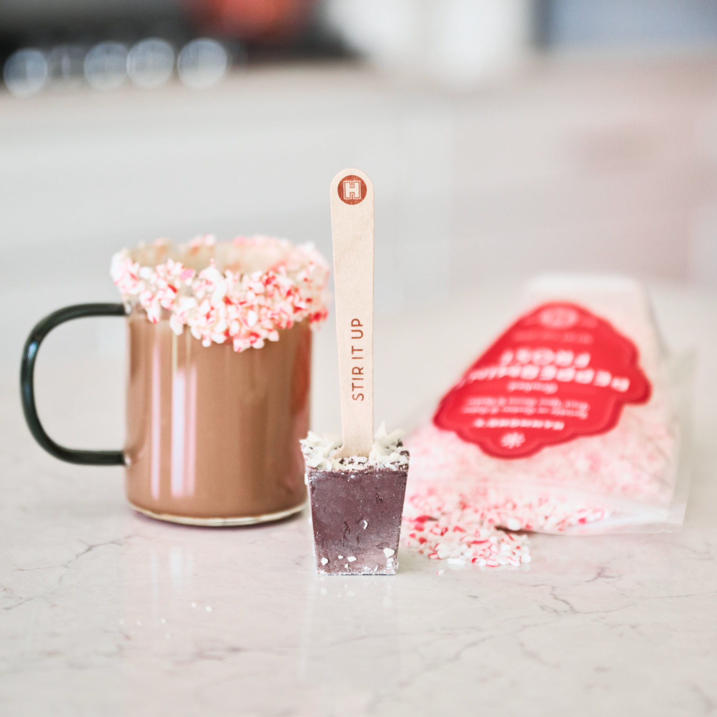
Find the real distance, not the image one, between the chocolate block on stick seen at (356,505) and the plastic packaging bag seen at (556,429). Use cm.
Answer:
Approx. 10.0cm
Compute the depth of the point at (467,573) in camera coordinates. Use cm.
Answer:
Approx. 46.2cm
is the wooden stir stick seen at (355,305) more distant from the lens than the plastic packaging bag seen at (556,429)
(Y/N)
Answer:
N
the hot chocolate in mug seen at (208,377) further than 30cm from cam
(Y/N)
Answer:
Y
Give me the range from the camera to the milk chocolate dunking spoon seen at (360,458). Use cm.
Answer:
Approx. 45.3cm
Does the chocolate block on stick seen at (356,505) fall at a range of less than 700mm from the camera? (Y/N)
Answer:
Y
